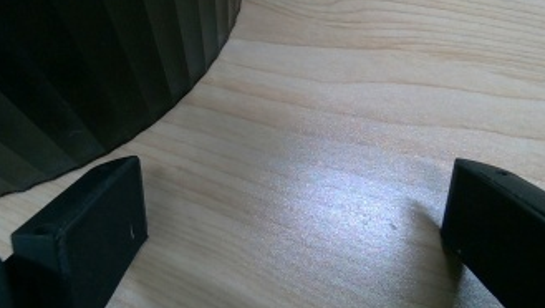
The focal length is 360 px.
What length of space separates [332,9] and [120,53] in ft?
0.31

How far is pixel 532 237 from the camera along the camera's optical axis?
2.49 inches

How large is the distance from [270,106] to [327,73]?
24 millimetres

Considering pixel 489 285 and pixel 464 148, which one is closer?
pixel 489 285

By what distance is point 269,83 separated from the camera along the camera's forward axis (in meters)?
0.12

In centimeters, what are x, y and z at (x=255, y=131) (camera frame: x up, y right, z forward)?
(0.7, -0.5, 11.5)

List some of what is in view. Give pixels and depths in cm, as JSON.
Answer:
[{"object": "dark ribbed bin", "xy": [60, 58], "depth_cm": 6.3}]

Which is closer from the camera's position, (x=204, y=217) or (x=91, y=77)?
(x=91, y=77)

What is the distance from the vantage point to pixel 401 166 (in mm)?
111

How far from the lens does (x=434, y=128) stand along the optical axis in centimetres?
11.7

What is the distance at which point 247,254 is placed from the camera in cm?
9.7

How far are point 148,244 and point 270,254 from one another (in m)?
0.03

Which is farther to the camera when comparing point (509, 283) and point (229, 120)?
point (229, 120)

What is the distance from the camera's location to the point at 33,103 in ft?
0.22

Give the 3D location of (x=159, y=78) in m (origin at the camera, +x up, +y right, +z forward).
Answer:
(0.019, -0.028, 0.089)

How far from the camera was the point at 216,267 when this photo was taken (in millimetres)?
95

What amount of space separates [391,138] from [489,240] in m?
0.05

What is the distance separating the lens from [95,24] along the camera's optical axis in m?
0.06
